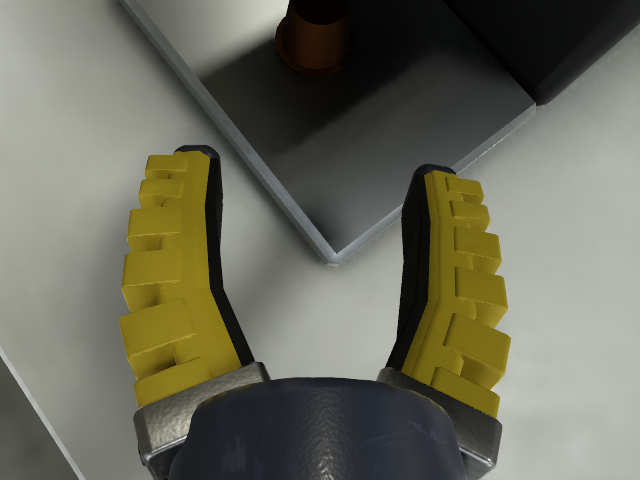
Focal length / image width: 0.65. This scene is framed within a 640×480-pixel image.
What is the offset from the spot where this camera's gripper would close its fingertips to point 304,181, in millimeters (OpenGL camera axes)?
(-6, 19, -73)

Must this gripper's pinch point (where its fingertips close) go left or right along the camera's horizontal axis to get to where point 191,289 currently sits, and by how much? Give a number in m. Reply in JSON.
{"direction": "left", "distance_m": 0.025}

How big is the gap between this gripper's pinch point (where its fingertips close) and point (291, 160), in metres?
0.081

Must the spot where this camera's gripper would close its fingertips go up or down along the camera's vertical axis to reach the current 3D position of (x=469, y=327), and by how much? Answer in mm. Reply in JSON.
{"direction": "down", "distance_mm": 26}

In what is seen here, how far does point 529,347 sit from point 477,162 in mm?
99

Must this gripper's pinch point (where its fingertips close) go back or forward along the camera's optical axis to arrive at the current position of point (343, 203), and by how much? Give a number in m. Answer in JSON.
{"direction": "forward", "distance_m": 0.072}

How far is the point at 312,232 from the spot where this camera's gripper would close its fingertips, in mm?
70

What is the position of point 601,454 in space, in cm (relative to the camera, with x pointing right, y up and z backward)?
(13.3, -10.1, -19.9)

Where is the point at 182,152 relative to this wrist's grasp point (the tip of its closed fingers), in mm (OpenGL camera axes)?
(-37, 16, 5)

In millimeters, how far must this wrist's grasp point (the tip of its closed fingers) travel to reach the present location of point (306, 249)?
87

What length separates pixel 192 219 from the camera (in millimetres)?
100

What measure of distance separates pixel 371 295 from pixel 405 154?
7.0cm

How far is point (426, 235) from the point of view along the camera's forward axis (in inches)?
4.19

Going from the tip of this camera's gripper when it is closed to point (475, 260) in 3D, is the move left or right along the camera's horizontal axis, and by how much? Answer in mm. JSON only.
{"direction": "right", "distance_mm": 39}

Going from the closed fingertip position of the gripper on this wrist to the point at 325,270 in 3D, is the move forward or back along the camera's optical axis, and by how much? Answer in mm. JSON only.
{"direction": "forward", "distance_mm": 85}

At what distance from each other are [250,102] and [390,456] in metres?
0.179

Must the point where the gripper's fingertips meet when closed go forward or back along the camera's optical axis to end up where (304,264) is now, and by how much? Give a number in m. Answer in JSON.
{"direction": "forward", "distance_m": 0.084}

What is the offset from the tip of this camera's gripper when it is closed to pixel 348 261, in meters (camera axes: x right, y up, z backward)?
(0.015, -0.019, -0.087)

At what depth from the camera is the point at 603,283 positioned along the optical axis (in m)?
0.219

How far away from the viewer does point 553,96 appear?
221 millimetres
